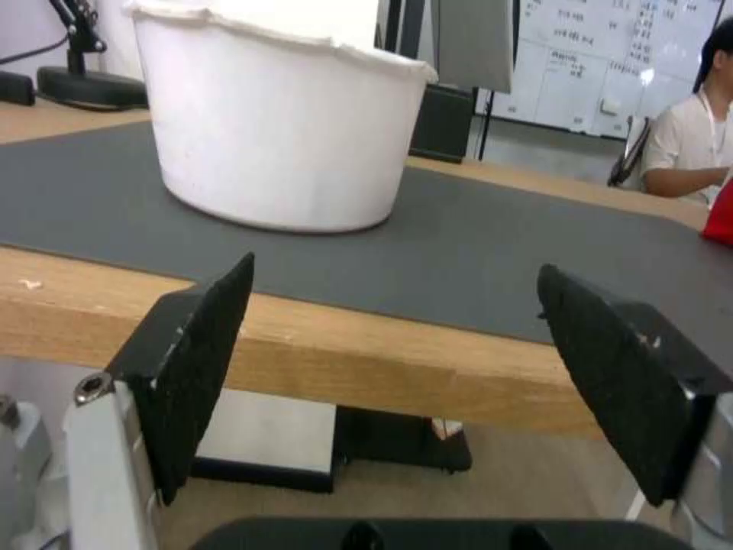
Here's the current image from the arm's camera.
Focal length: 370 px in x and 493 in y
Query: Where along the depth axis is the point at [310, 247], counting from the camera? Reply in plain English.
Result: From the viewpoint of this photo, the point at [310, 247] is 259 mm away.
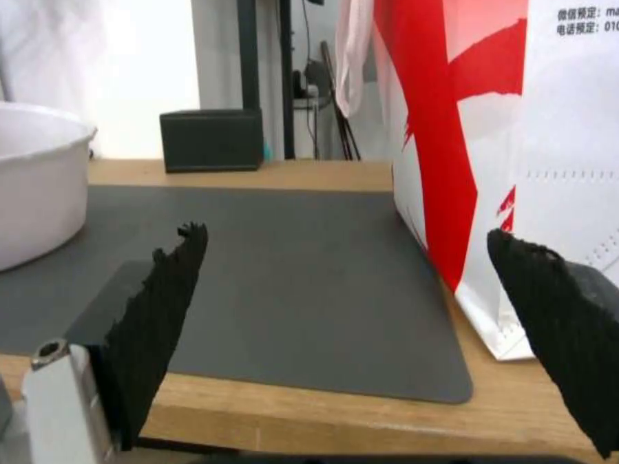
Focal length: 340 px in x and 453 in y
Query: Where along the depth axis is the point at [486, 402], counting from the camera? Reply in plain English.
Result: From the viewpoint of this photo, the point at [486, 402] is 196 mm away.
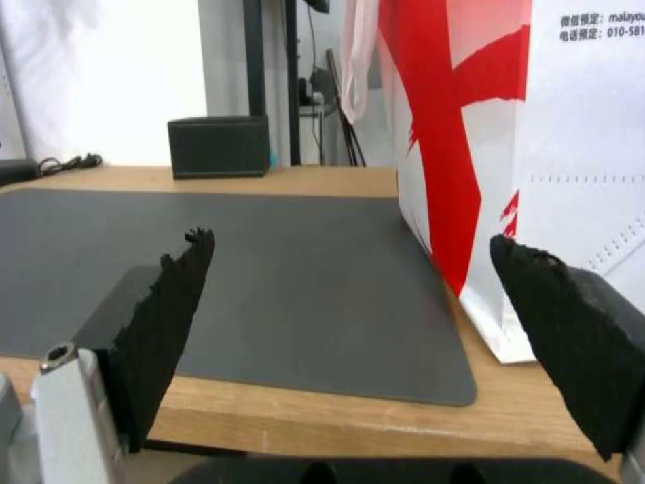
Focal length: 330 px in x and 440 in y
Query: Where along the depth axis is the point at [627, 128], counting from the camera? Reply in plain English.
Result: From the viewpoint of this photo, the point at [627, 128] is 187 mm away.
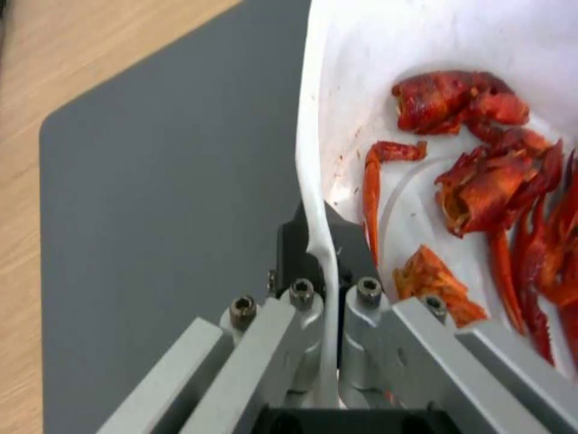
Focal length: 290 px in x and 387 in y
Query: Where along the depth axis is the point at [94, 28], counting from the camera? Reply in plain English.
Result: From the viewpoint of this photo, the point at [94, 28] is 314 mm away.
